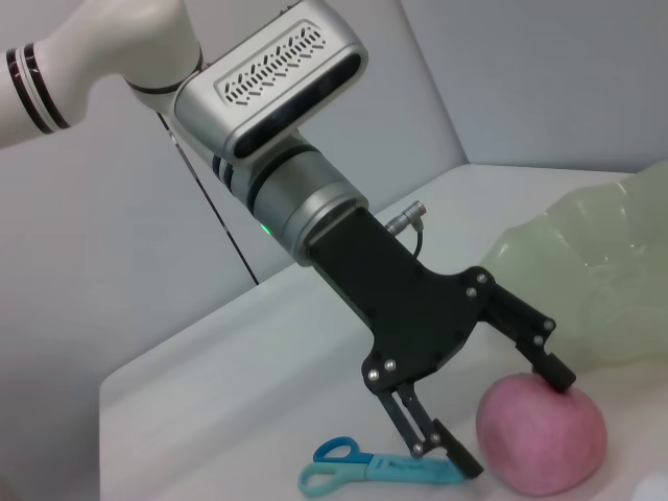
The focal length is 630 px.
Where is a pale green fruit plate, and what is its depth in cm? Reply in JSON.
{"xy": [585, 266], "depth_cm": 50.5}
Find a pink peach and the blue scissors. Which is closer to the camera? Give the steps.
Pink peach: at (545, 436), depth ≈ 32.1 cm
Blue scissors: at (378, 473), depth ≈ 40.7 cm
Depths: 32.1 < 40.7
Closer to the camera: pink peach
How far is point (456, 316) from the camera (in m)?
0.322
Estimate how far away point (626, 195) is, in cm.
50.6
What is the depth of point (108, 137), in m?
0.783
